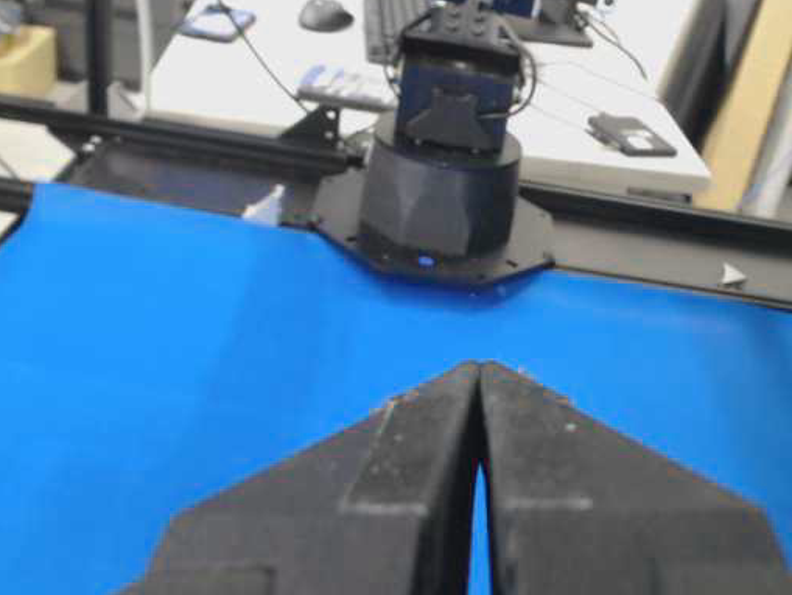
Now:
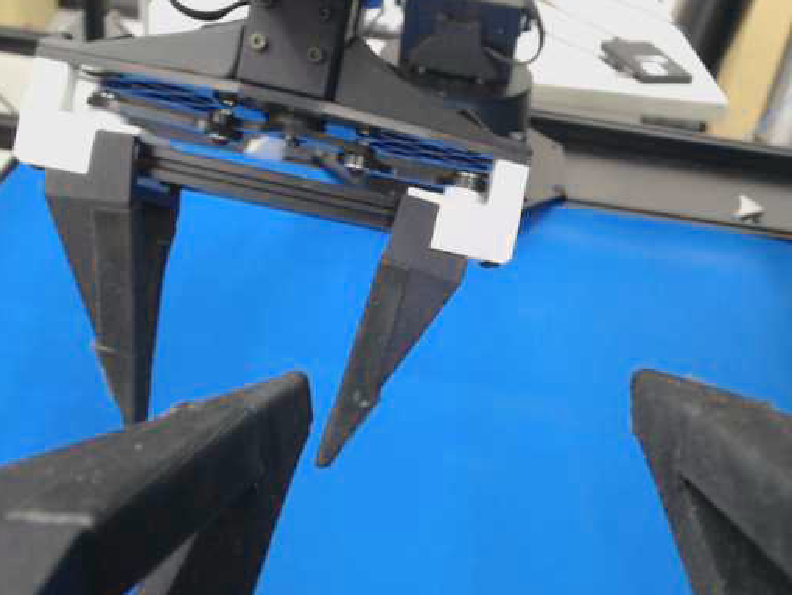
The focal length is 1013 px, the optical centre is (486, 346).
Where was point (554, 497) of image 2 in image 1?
hidden
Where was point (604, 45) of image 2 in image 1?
[591, 120]
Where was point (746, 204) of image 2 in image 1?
[729, 272]
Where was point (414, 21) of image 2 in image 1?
[411, 95]
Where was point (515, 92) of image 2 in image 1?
[506, 161]
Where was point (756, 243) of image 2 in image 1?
[740, 309]
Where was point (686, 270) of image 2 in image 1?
[672, 334]
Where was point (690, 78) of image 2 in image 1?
[674, 152]
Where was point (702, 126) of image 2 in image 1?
[688, 198]
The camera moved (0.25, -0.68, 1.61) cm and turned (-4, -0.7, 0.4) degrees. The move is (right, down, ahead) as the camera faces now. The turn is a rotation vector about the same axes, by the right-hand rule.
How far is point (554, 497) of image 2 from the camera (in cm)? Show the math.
Same point in image 1: hidden, so can't triangulate
Estimated depth: about 54.6 cm
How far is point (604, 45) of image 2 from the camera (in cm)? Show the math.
Same point in image 1: (591, 120)
Lens distortion: small
With the camera's turn undone = (591, 120) rotated by (4, 0.7, -0.4) degrees = (604, 43)
Disparity in y = 43 - 45 = -2 px, too small to triangulate
Estimated depth: about 125.9 cm
